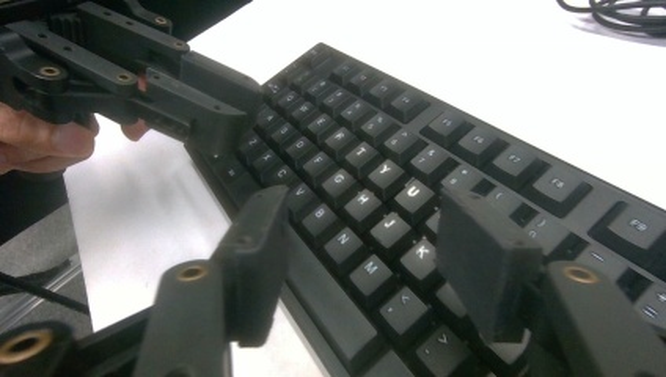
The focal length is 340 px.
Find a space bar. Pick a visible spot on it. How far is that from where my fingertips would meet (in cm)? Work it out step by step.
Where the fingertips would meet: pixel (359, 208), depth: about 11.2 cm
Space bar: pixel (347, 330), depth: about 12.8 cm
Forward = object depth - fingertip depth = 12.8 - 11.2 = 1.6 cm
Right of the fingertips: about -0.3 cm
Down from the fingertips: about 4.7 cm
Straight-line distance = sqrt(forward^2 + right^2 + down^2) = sqrt(1.6^2 + (-0.3)^2 + 4.7^2) = 5.0 cm
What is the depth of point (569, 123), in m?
0.18
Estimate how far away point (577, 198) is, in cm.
13.1
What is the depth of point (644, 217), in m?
0.12
